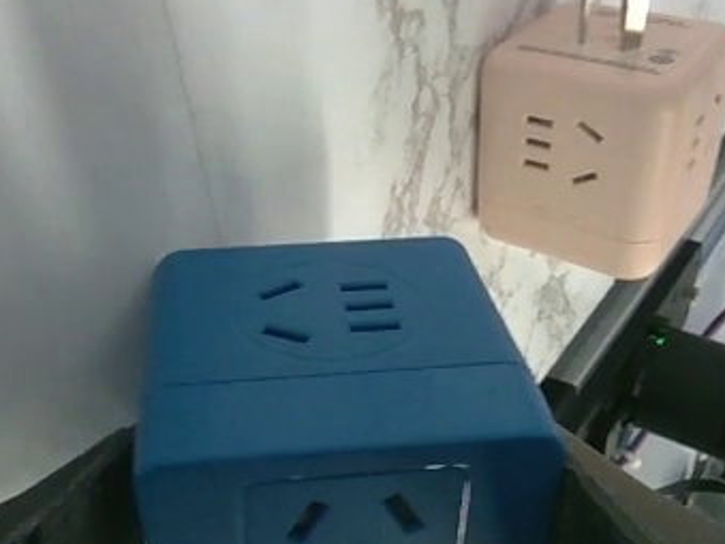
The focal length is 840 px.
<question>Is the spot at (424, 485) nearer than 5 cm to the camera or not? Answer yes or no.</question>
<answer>no</answer>
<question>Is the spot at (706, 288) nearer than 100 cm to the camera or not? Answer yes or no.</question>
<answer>yes</answer>
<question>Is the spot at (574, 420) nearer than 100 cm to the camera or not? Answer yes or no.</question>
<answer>yes</answer>
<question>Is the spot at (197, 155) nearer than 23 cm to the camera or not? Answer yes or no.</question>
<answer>yes</answer>
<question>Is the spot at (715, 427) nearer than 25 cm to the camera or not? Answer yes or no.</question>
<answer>no</answer>
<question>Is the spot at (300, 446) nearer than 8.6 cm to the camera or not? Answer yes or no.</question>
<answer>no</answer>
